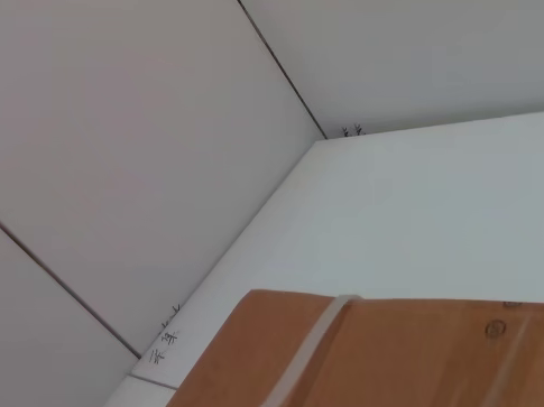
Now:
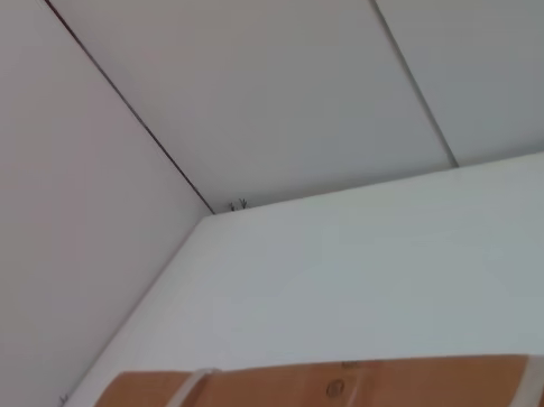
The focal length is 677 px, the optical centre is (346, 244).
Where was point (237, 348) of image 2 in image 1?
[351, 275]
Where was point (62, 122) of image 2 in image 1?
[186, 34]
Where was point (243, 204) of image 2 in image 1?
[358, 130]
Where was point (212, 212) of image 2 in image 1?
[324, 137]
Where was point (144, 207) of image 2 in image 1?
[259, 127]
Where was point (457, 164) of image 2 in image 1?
out of view
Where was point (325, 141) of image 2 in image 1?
[457, 67]
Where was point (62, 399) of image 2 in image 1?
[174, 309]
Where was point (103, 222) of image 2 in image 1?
[220, 139]
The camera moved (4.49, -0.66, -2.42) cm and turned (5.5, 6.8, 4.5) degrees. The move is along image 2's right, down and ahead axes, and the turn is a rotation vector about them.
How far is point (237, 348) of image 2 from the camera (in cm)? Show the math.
Match in image 1: (351, 275)
Lens distortion: small
Without the rotation = (351, 275) rotated by (-5.5, -6.8, -4.5) degrees = (275, 344)
Shift in x = 275 - 237 = 38 px
Pixels from centre = 275 - 346 = -71 px
Depth = (focal length × move right - pixels from centre × move ahead) / shift = (677 × 4.49 - (-71) × (-2.42)) / 38 = (3039.73 - 171.82) / 38 = 2867.91 / 38 = 75.5 cm
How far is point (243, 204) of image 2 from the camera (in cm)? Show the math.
Match in image 1: (358, 130)
Lens distortion: small
Without the rotation = (358, 130) rotated by (-5.5, -6.8, -4.5) degrees = (271, 198)
Shift in x = 271 - 243 = 28 px
Pixels from centre = 271 - 346 = -75 px
Depth = (focal length × move right - pixels from centre × move ahead) / shift = (677 × 4.49 - (-75) × (-2.42)) / 28 = (3039.73 - 181.5) / 28 = 2858.23 / 28 = 102.1 cm
